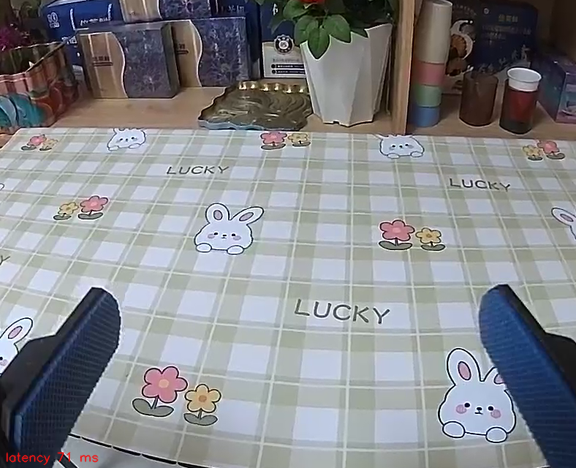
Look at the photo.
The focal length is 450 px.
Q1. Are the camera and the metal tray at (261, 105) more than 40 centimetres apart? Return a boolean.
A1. true

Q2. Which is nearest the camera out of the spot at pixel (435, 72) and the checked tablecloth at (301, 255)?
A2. the checked tablecloth at (301, 255)

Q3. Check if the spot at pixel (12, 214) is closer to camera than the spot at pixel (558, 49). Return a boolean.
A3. true

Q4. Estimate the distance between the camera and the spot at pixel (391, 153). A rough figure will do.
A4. 67 centimetres

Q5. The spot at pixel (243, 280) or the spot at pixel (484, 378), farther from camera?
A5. the spot at pixel (243, 280)

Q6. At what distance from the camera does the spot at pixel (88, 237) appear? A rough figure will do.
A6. 54 centimetres

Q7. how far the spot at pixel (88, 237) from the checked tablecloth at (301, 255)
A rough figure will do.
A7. 27 centimetres

